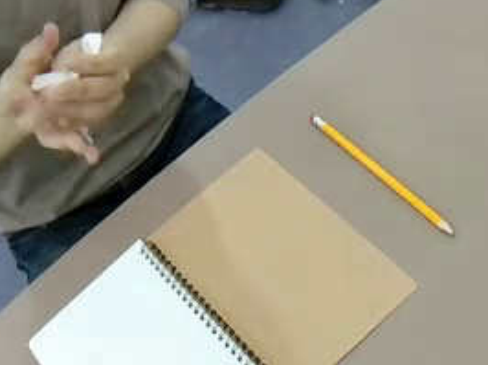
Which is smaller in real life, the paper at (274, 259) or the notebook at (224, 314)?
Answer:
the paper
Would a person carrying the yellow pencil at (347, 145) over to the notebook at (224, 314) have to move it toward the right or the left side of the photo?
Answer:
left
As seen in the frame, should the paper at (274, 259) be carried up or down to reach the yellow pencil at (347, 145)?
Answer:
up
Using the notebook at (224, 314) as the anchor, which vertical direction in the image is the paper at (274, 259)? Answer up or down.
Answer:
up
